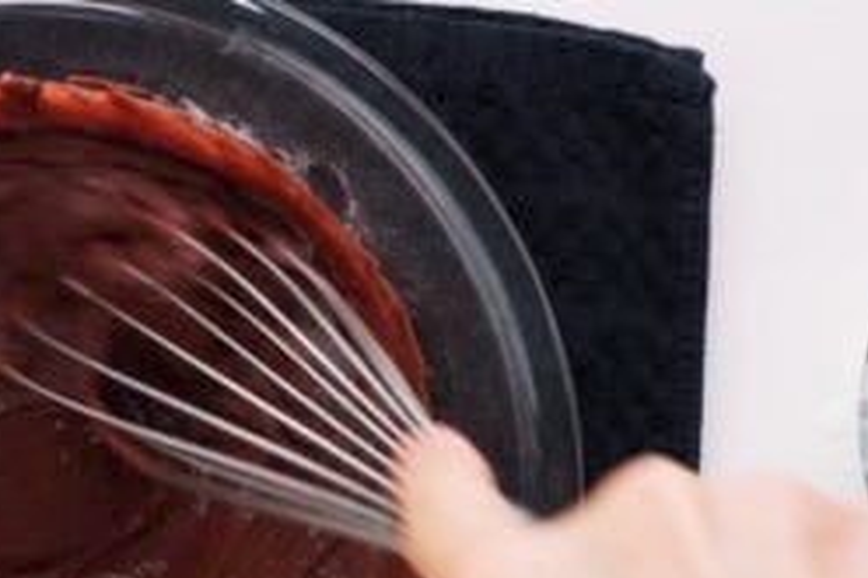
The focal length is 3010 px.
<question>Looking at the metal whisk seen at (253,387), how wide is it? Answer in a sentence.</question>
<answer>I'd estimate 53 millimeters.</answer>
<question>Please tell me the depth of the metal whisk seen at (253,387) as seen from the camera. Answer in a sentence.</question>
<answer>That's 655 millimeters.</answer>
